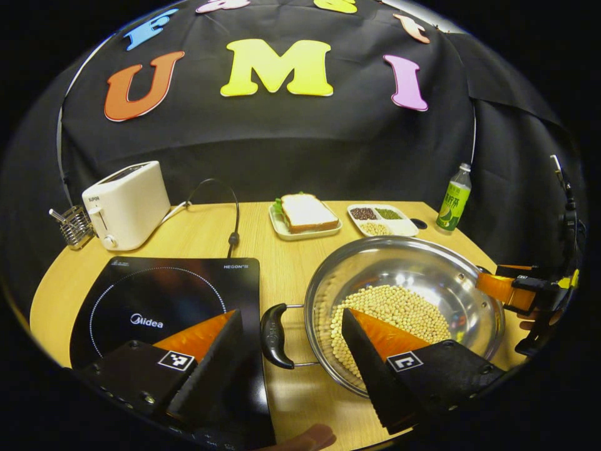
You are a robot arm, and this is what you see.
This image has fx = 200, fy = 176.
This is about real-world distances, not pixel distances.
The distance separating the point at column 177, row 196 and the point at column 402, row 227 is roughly 651mm.
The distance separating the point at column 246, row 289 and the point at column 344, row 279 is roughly 115mm.
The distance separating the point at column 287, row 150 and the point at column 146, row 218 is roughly 434mm.
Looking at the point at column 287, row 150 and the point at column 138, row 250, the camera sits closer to the point at column 138, row 250.
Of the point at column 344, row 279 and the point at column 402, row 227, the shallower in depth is the point at column 344, row 279.
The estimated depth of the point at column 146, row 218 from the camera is 336mm.
